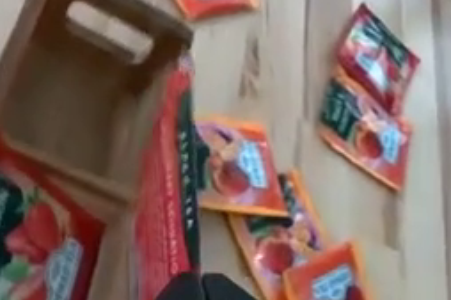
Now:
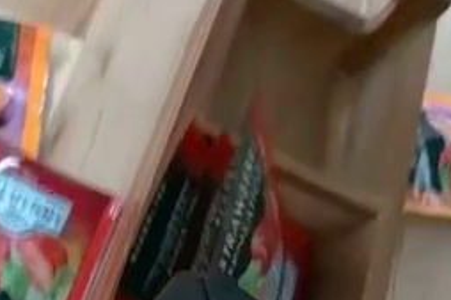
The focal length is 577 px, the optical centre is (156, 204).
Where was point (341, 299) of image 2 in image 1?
[108, 268]
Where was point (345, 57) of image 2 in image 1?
[128, 81]
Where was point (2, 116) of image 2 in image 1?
out of view
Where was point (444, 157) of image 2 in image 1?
[209, 162]
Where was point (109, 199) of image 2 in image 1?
out of view
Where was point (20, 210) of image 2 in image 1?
out of view
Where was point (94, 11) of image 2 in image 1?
out of view
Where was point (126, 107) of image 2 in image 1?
out of view
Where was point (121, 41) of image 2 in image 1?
out of view
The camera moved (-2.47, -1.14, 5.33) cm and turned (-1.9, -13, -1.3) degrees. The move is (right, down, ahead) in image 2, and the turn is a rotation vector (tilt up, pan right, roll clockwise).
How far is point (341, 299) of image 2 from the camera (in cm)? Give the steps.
Match in image 1: (108, 268)
Lens distortion: small
Without the rotation = (108, 268) rotated by (1.9, 13, 1.3) degrees = (238, 249)
Shift in x = 238 − 341 = -103 px
Pixels from centre = 238 − 156 = 82 px
Depth = (focal length × move right − pixels from centre × move ahead) ÷ shift = (577 × (-2.47) − 82 × 5.33) ÷ (-103) = (-1425.19 − 437.06) ÷ (-103) = -1862.25 ÷ (-103) = 18.1 cm
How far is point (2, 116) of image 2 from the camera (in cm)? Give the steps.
Match in image 1: out of view, so can't triangulate
Estimated depth ≈ 20.4 cm
